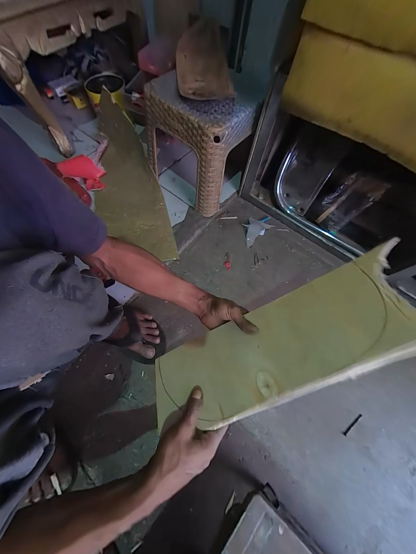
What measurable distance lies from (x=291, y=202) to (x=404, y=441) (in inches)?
30.44

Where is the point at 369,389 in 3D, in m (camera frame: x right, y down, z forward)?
(0.436, 0.300, 0.557)

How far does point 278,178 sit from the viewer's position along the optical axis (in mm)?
693

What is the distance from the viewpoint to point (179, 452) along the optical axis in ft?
0.906

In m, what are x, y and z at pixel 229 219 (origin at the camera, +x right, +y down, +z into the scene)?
(0.080, -0.232, 0.748)

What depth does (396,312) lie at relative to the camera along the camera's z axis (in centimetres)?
30.8

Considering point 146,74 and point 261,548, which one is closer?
point 261,548

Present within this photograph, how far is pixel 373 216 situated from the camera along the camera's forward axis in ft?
2.102

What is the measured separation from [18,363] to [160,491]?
0.247m

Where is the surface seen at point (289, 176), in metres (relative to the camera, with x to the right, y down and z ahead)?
(0.309, -0.391, 0.738)

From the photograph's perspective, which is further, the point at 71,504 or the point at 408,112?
the point at 408,112

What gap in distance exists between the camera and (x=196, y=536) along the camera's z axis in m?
0.435

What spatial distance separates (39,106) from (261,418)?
1.117 metres

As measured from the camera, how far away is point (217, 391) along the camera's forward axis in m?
0.349

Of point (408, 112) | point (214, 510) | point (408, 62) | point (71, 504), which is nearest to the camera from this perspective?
point (71, 504)

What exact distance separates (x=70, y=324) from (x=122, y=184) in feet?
2.417

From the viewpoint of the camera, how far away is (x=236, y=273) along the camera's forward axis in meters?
0.665

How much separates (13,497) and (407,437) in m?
0.803

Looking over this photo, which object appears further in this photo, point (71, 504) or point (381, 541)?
point (381, 541)

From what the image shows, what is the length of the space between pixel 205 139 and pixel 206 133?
0.62 inches

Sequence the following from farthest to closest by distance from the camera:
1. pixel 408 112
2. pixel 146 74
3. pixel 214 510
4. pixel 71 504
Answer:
pixel 146 74
pixel 214 510
pixel 408 112
pixel 71 504

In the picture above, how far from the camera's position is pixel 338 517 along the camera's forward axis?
0.470m

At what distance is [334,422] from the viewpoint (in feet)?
1.750
